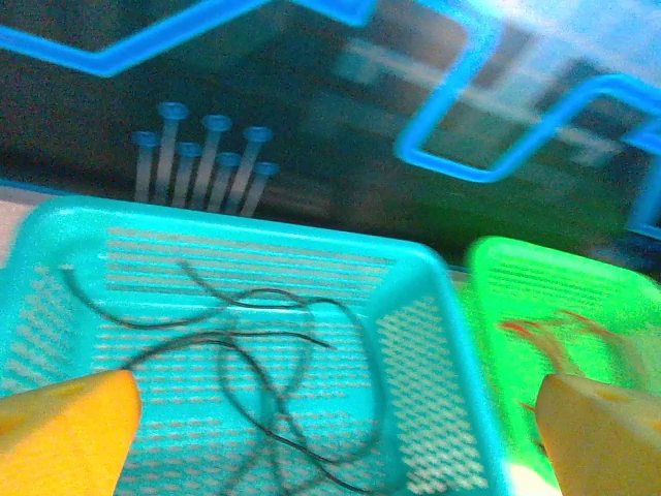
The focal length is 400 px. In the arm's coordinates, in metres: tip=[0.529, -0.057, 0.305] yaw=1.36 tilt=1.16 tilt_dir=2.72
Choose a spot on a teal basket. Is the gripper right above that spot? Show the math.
Teal basket: pixel (259, 243)
Spot straight below the gripper: (171, 495)
Gap right in the image ~ 0.017 m
Gap up in the image ~ 0.179 m
Image right, in the arm's axes = (cos(yaw), sin(yaw)) = (cos(1.36), sin(1.36)) = (0.209, 0.978)
Image up, in the arm's axes = (-sin(yaw), cos(yaw)) = (-0.978, 0.209)
Move = gap right * image right + gap up * image up = 0.017 * (0.209, 0.978) + 0.179 * (-0.978, 0.209) = (-0.172, 0.054) m
New position = tip + move = (0.529, -0.057) + (-0.172, 0.054) = (0.357, -0.003) m
Distance to move = sqrt((-0.172)**2 + 0.054**2) = 0.180 m
Lined up (within 0.02 m)? 0.180 >= 0.02, so no
